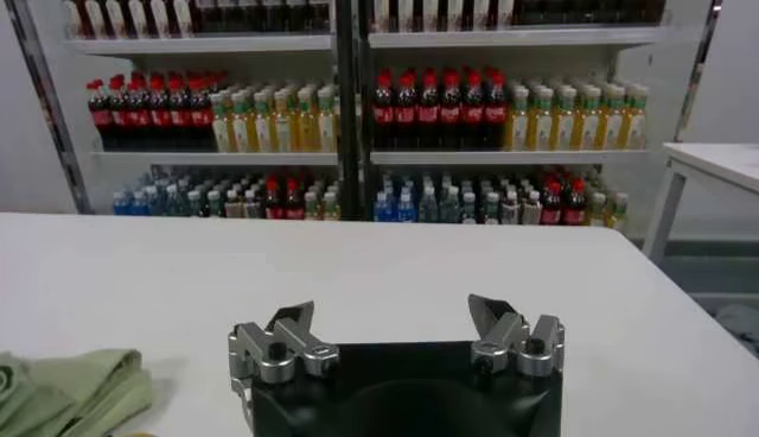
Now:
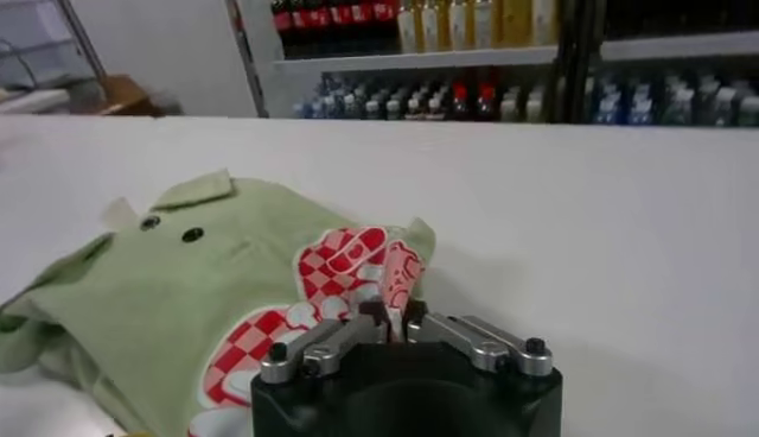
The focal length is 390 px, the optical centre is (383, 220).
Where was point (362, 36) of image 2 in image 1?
[180, 136]
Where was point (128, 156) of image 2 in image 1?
out of view
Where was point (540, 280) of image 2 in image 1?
[193, 317]
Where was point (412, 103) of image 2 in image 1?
[230, 194]
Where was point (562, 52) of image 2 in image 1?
[343, 158]
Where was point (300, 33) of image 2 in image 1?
[120, 130]
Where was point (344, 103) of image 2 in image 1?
[167, 193]
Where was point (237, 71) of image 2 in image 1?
[55, 156]
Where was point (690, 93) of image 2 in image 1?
[433, 189]
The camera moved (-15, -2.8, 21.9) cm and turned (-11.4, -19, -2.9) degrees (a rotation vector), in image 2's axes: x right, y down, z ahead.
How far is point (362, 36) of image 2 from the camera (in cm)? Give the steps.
In image 1: (180, 136)
Lens distortion: small
With the camera's turn undone = (180, 136) rotated by (11.4, 19, 2.9) degrees = (324, 57)
Parallax in x = 324 - 362 = -38 px
Pixels from centre = 324 - 383 = -59 px
Depth = (focal length * move right - pixels from centre * move ahead) / parallax = (390 * (-15) - (-59) * 21.9) / (-38) = (-5850 - (-1292.1)) / (-38) = -4557.9 / (-38) = 119.9 cm
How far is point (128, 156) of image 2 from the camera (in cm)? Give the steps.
In image 1: out of view, so can't triangulate
Estimated depth ≈ 51.8 cm
